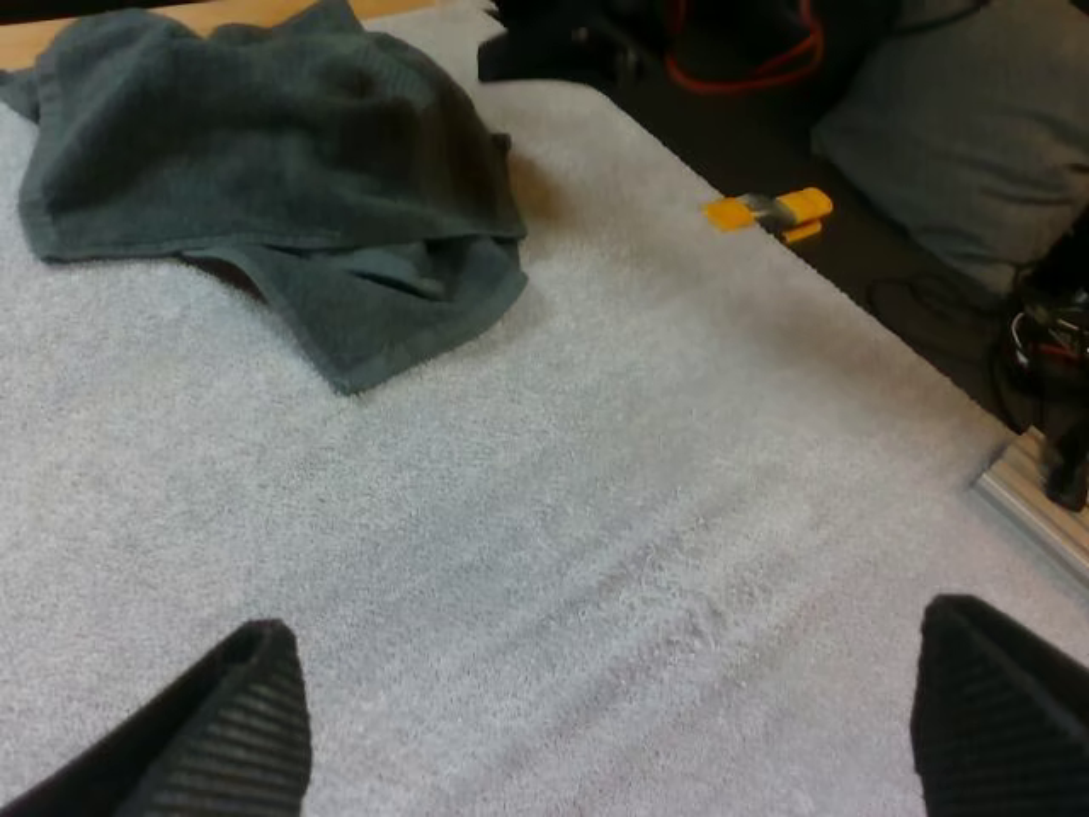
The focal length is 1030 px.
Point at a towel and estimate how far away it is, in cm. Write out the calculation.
Position in the image: (273, 172)
Edge pixels: (20, 213), (509, 187)
Size in the image = √((509 − 20)² + (213 − 187)²) = 490 px
Physical size ≈ 27.5 cm
Distance from the camera = focal length × physical size ÷ size in the image = 1030 × 27.5 ÷ 490 = 57.8 cm
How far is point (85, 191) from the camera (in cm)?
51.8
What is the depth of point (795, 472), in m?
0.59
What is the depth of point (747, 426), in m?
0.61
